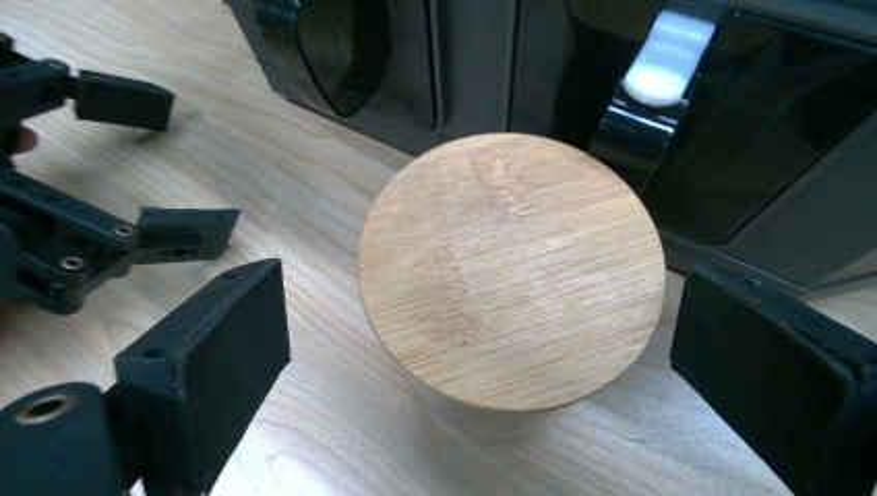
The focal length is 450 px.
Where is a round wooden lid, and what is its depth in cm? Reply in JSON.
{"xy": [511, 269], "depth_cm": 10.0}
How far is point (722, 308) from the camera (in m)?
0.085
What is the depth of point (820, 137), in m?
0.099
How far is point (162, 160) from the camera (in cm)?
23.2
